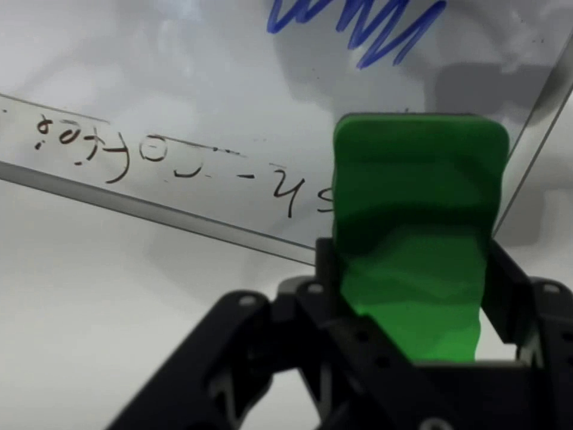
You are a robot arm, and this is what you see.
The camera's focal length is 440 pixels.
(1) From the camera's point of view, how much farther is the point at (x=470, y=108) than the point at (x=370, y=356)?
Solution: approx. 129 mm
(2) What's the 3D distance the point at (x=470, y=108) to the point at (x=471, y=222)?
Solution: approx. 100 mm
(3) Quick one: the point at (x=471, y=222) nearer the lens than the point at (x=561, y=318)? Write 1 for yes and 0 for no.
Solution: 0
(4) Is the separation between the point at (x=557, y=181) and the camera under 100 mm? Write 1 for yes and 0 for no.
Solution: 0
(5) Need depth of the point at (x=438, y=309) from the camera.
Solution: approx. 151 mm
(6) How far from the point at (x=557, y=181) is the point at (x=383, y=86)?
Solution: approx. 109 mm
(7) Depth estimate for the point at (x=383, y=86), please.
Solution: approx. 222 mm
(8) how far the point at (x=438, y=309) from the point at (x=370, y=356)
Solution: approx. 73 mm
